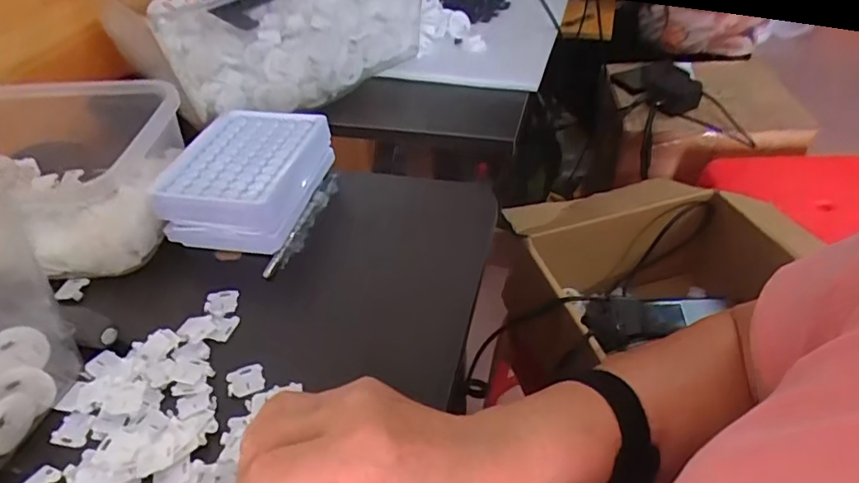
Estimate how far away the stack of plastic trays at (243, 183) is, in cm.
46.3
